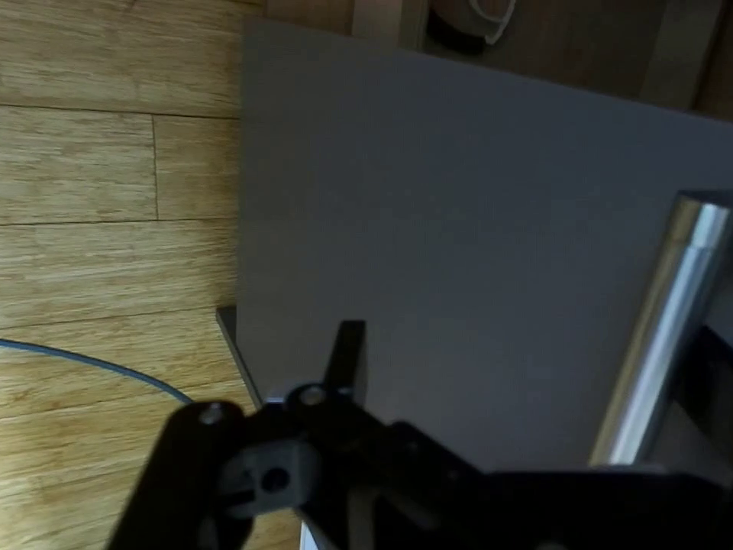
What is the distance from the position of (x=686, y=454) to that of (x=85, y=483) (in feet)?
3.066

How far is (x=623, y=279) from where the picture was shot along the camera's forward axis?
187mm

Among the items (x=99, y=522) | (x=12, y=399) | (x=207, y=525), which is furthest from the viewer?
(x=99, y=522)

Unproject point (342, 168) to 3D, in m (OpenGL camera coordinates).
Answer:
(-0.017, 0.077, -0.409)

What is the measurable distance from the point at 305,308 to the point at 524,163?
0.310 metres

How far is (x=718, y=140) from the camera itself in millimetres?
153

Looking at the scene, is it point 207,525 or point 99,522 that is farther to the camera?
point 99,522

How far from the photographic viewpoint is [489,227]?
0.833 feet

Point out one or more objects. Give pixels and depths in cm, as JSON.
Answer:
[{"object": "cabinet", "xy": [602, 46], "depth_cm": 73.6}]

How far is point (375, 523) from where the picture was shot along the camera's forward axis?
9.9 cm

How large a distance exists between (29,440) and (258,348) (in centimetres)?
41.0

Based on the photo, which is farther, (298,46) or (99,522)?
(99,522)

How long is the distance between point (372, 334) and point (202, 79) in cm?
48.7

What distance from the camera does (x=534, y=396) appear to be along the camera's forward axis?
0.233 meters

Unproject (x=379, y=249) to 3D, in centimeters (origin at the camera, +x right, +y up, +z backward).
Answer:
(0.9, 1.6, -36.1)

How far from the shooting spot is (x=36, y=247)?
2.368 feet

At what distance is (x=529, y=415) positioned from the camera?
238 millimetres

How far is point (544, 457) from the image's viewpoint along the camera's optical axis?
0.758ft
